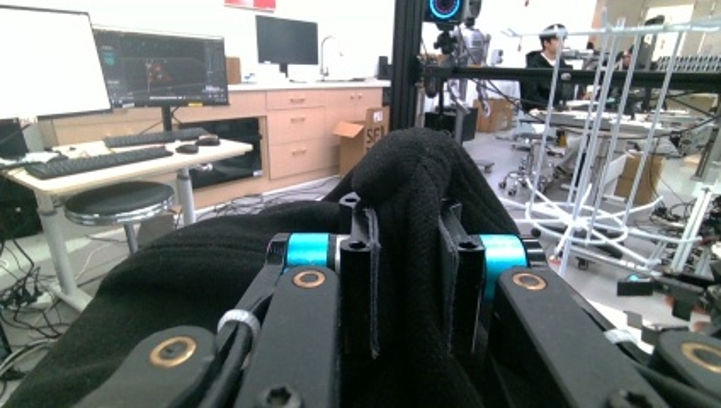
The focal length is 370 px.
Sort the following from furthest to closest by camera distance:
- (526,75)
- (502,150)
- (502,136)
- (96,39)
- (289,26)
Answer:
(502,136) > (502,150) > (289,26) > (96,39) > (526,75)

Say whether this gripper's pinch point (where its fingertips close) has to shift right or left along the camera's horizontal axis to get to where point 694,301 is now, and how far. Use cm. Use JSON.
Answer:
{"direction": "right", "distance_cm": 38.0}

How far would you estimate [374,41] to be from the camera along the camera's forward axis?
3845mm

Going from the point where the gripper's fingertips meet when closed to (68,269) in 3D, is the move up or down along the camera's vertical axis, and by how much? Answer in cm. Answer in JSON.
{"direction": "down", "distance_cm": 26.3}

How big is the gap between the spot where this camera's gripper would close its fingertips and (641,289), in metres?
0.507

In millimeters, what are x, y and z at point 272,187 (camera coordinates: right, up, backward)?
(-710, 130, -2989)

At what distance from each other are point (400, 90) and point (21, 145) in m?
1.426

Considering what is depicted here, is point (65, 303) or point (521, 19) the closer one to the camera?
point (65, 303)

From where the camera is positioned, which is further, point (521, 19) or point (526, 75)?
point (521, 19)

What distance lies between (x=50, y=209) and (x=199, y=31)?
189.0cm

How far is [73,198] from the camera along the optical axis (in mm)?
1204

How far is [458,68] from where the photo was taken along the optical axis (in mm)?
1252

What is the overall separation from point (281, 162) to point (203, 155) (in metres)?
1.496

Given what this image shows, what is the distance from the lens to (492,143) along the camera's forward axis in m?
4.959

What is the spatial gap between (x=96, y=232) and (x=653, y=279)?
2613 mm

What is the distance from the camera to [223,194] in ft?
8.873

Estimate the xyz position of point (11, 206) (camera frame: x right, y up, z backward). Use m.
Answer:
(-1.866, -0.014, -1.956)

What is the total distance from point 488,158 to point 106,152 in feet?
12.088

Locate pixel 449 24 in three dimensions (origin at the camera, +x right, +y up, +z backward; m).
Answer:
(0.283, 0.570, -1.167)

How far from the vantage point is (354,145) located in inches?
122.47

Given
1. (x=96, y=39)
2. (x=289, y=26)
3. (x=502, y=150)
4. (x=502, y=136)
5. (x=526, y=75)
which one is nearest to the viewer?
(x=526, y=75)

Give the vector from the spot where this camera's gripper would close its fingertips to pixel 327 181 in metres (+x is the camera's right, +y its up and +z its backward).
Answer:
(-0.307, 0.211, -3.188)

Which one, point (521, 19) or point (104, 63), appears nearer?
point (104, 63)

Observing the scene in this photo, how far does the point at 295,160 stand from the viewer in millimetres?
3078

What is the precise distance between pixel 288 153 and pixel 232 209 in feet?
2.273

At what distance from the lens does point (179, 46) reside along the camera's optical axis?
1.645 m

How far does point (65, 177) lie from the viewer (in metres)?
1.175
